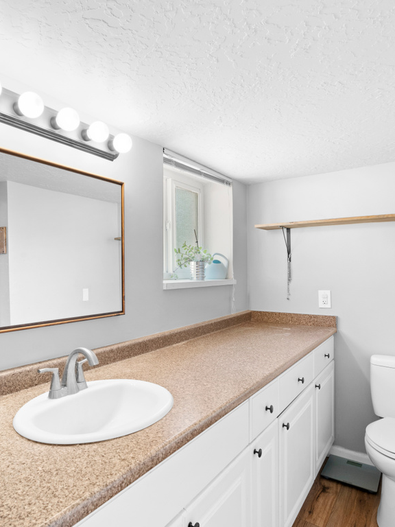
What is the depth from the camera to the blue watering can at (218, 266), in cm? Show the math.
Edges: (216, 252), (216, 279)
Real size across the view ≈ 19.2 cm
Size in the image = 279 - 252 = 27 px
Focal length ≈ 360 px
Distance = focal length × real size / size in the image = 360 × 19.2 / 27 = 256.0 cm
